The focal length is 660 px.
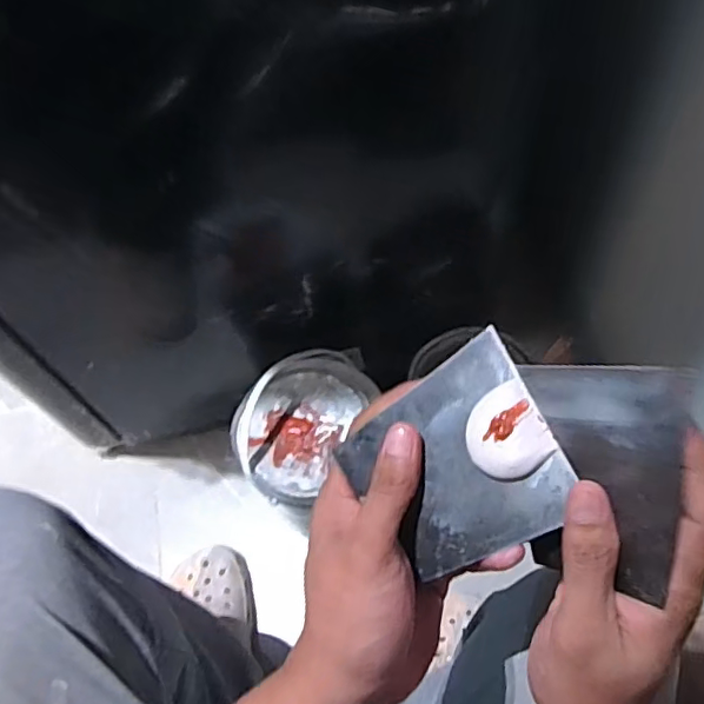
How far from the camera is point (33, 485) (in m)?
1.058

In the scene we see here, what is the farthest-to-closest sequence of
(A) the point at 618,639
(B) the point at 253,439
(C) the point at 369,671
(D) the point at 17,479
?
(D) the point at 17,479
(B) the point at 253,439
(C) the point at 369,671
(A) the point at 618,639

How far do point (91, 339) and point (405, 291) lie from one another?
0.380m

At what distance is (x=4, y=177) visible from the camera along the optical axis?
579 mm

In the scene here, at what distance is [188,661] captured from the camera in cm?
62.3

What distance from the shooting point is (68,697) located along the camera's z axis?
1.364 feet

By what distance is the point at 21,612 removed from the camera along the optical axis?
41.4 centimetres

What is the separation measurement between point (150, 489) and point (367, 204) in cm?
49.6

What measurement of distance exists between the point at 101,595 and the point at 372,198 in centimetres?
58.0

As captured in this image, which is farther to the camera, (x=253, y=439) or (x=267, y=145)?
(x=267, y=145)

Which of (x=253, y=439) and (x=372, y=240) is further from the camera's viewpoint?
(x=372, y=240)

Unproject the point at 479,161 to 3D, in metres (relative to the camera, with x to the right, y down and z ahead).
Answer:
(0.163, -0.224, 0.840)

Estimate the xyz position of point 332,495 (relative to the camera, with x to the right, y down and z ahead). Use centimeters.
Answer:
(-0.8, 7.2, 32.6)

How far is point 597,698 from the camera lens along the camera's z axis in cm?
24.9

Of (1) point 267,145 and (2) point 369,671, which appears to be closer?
(2) point 369,671

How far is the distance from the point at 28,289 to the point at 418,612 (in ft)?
1.827

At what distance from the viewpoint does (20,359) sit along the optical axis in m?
0.774

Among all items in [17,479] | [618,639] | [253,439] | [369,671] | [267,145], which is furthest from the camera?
[17,479]

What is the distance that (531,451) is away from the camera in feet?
0.952

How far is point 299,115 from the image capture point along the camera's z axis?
0.839m

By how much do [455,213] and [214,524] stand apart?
21.17 inches

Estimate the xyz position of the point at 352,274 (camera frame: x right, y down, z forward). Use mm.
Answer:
(9, -92, 890)

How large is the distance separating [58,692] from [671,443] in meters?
0.392
